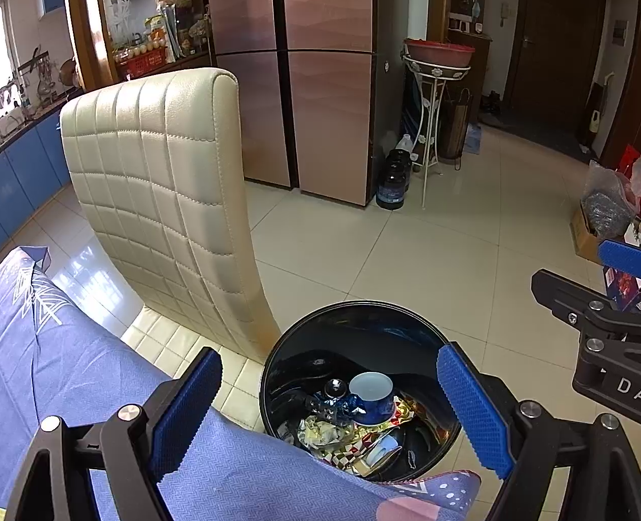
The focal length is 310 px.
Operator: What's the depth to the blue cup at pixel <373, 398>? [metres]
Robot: About 0.43 m
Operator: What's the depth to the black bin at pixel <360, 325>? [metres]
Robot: About 0.40 m
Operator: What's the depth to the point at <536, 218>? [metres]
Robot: About 1.54 m
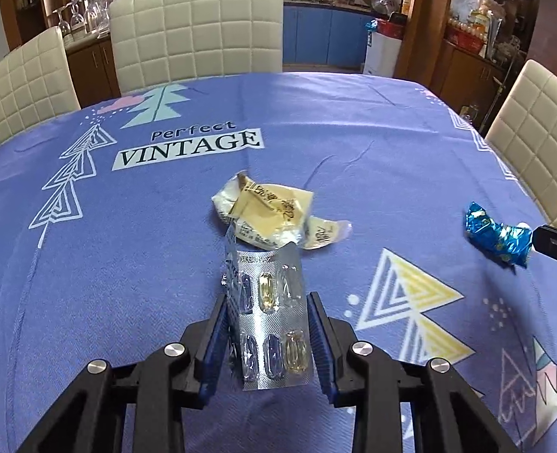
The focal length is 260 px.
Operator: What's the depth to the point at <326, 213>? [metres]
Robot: About 0.21 m
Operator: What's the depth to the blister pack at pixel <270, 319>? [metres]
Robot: About 0.12 m
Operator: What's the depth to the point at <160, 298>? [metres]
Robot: About 0.16 m
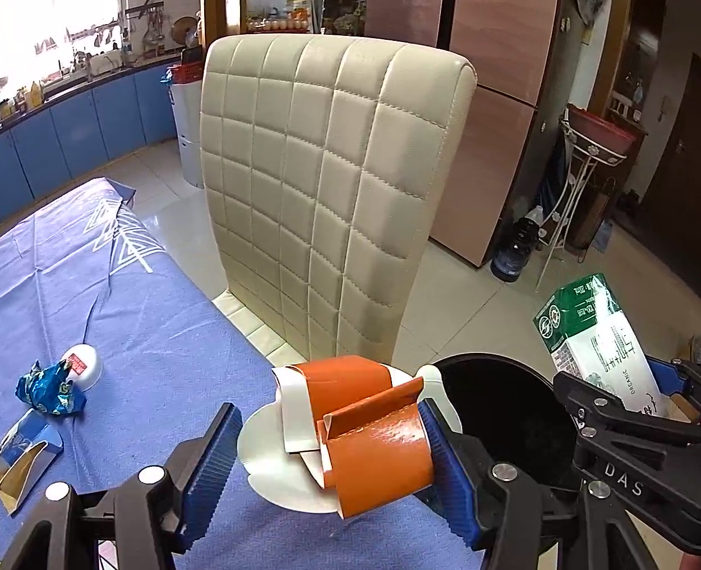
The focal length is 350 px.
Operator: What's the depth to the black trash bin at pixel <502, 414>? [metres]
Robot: About 0.38 m
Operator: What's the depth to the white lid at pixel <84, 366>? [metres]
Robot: About 0.20 m
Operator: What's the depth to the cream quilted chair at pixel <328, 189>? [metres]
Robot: About 0.36 m
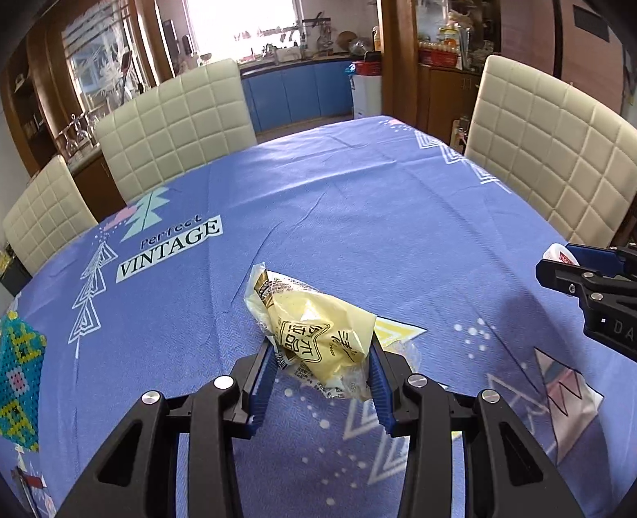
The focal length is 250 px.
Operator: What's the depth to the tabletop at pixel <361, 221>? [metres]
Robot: About 0.26 m
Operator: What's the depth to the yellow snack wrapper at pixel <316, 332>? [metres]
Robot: About 0.10 m
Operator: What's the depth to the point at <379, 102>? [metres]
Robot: About 1.66 m
